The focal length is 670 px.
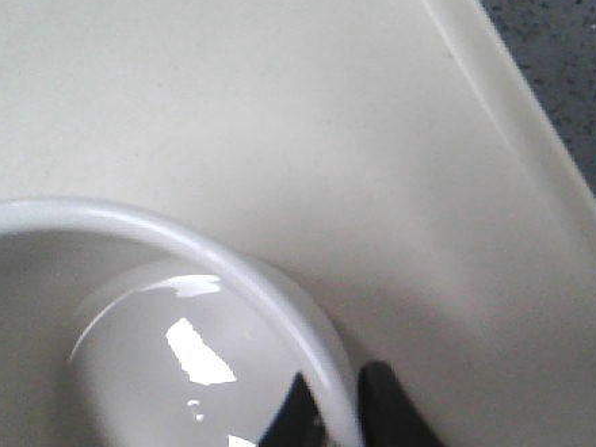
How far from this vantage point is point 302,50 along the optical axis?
0.192 meters

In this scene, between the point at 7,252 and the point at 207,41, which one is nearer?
the point at 7,252

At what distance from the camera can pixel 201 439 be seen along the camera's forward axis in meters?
0.185

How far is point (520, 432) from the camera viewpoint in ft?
0.605

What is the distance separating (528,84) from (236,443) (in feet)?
0.432

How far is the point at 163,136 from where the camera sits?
0.627 ft

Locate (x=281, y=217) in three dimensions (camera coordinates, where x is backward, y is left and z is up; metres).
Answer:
(-0.190, 0.005, 0.002)

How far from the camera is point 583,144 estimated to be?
0.191 metres

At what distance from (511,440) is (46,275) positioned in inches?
5.11

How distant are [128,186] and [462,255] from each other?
0.096 meters

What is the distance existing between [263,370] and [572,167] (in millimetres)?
102

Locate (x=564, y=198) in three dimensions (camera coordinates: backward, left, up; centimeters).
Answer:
(-18.4, -7.5, 0.7)

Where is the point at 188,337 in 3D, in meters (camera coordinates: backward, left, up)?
(-0.187, 0.030, -0.032)

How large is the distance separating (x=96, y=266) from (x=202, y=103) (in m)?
0.059

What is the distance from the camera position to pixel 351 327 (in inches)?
7.38

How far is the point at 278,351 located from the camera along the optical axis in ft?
0.612

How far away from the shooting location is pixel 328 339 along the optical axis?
18.7 centimetres

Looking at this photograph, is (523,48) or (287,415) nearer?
(287,415)

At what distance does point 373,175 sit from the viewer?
190 mm

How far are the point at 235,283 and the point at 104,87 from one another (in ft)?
0.356

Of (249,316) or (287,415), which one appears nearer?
(287,415)
